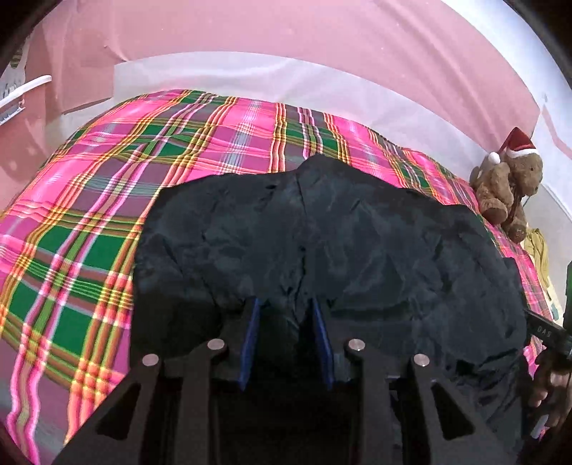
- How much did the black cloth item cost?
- I can't tell from the photo what it cost.
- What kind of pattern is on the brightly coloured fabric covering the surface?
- A multicoloured plaid
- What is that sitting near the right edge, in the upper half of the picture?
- It looks like a brown plush toy wearing a red and white Santa hat.
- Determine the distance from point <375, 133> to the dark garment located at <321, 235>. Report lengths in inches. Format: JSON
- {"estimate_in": 23.7}
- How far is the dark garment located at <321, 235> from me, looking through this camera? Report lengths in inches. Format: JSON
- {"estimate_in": 5.5}
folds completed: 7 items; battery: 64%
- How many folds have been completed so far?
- 7 items
